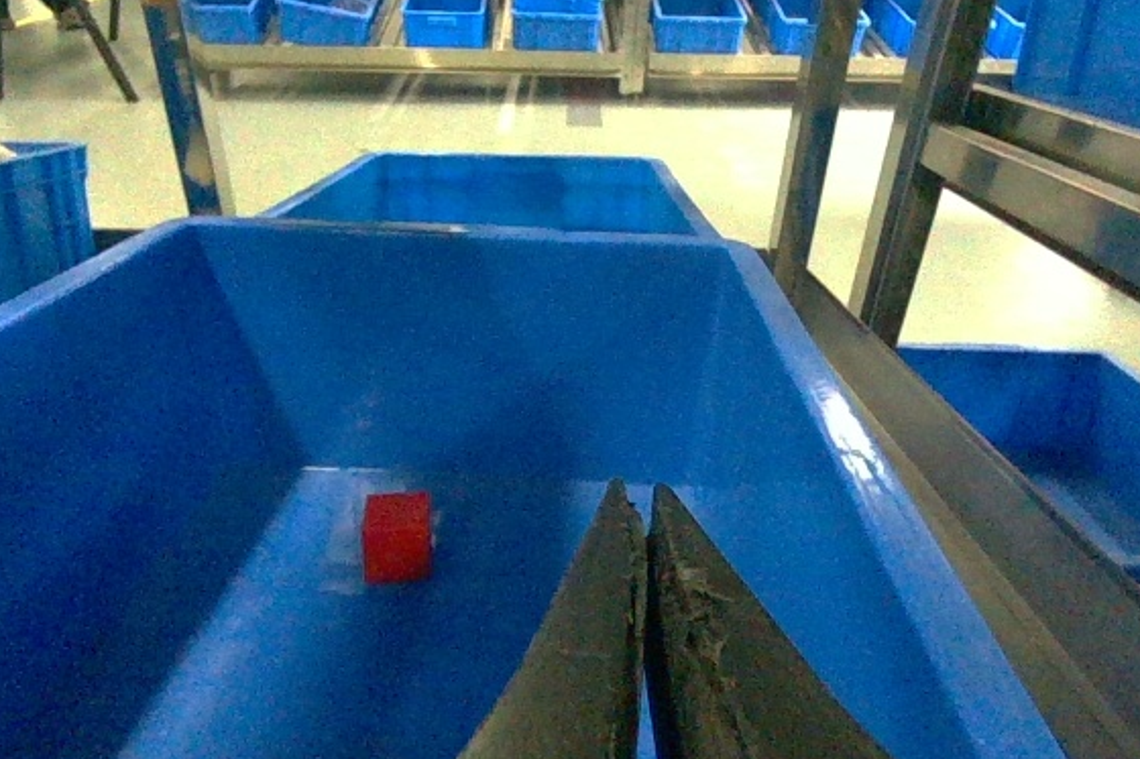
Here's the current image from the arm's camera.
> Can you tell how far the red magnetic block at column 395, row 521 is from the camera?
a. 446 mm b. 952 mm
a
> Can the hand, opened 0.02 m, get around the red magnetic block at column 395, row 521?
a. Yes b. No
b
